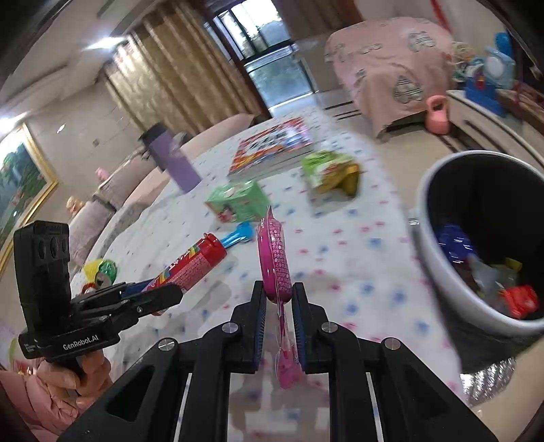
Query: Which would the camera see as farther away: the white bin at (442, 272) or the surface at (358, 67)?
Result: The surface at (358, 67)
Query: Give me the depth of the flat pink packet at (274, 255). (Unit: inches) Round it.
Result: 5 in
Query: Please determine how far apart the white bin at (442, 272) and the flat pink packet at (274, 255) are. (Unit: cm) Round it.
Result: 12 cm
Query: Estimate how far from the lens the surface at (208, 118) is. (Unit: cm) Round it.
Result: 207 cm
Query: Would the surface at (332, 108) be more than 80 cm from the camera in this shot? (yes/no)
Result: Yes
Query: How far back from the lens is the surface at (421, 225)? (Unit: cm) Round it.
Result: 13 cm
